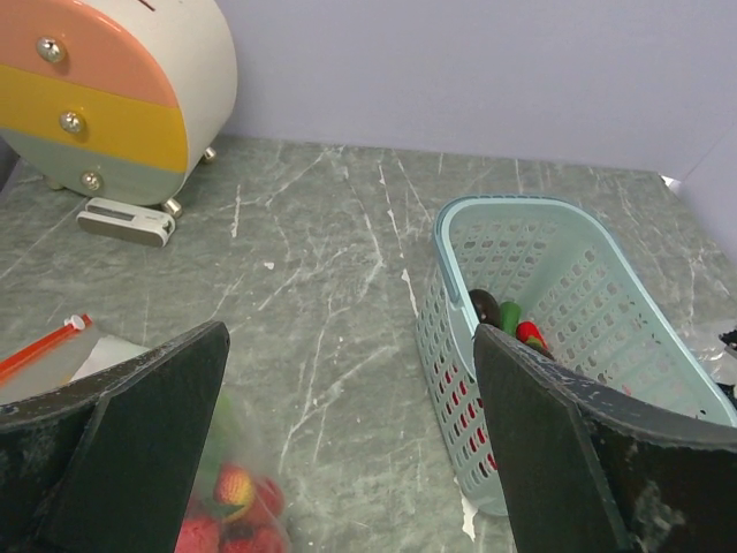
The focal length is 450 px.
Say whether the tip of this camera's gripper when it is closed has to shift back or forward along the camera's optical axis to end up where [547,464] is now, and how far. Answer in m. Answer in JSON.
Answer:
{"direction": "back", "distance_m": 0.062}

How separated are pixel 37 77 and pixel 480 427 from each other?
0.54 m

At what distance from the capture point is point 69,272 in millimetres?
507

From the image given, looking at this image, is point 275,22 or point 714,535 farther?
point 275,22

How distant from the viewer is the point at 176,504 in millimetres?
114

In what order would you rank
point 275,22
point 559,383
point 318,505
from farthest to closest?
1. point 275,22
2. point 318,505
3. point 559,383

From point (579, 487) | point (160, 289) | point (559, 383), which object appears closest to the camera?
point (579, 487)

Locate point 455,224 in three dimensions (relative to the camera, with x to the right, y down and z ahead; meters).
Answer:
(0.086, -0.054, 0.442)

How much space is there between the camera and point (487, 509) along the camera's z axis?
42.7 cm

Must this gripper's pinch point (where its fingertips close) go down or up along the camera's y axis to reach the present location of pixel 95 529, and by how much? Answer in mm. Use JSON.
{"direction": "down", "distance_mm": 26}

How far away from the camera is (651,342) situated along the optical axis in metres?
0.43

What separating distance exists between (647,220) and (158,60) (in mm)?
801

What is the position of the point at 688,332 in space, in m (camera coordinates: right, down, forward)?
(0.461, 0.076, 0.642)

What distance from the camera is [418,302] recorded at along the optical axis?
0.58m

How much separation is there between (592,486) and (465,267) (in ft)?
1.50

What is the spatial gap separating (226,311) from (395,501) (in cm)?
27.2

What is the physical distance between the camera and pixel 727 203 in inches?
32.67

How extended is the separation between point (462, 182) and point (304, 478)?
0.53m

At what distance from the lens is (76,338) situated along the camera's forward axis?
405mm

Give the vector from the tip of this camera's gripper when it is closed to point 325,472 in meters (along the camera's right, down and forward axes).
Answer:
(-0.041, 0.165, 0.277)

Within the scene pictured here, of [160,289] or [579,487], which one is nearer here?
[579,487]

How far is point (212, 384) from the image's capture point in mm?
136

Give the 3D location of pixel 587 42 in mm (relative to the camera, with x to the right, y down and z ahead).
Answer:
(333, -358, 673)

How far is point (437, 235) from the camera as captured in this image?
415mm

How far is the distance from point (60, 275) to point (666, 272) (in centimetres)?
85.3

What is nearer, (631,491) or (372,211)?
(631,491)

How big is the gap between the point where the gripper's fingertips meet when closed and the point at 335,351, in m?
0.37
